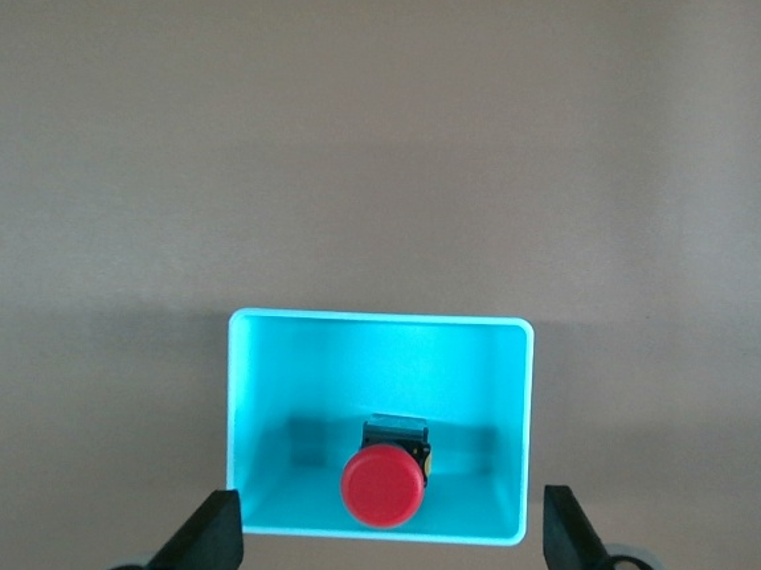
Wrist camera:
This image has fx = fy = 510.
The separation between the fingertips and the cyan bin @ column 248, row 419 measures 4.7 inches.
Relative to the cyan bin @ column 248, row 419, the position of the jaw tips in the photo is lower.
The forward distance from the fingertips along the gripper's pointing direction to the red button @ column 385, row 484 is 2.6 inches.
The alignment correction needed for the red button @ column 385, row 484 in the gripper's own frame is 0.3 inches left and 1.0 inches down.
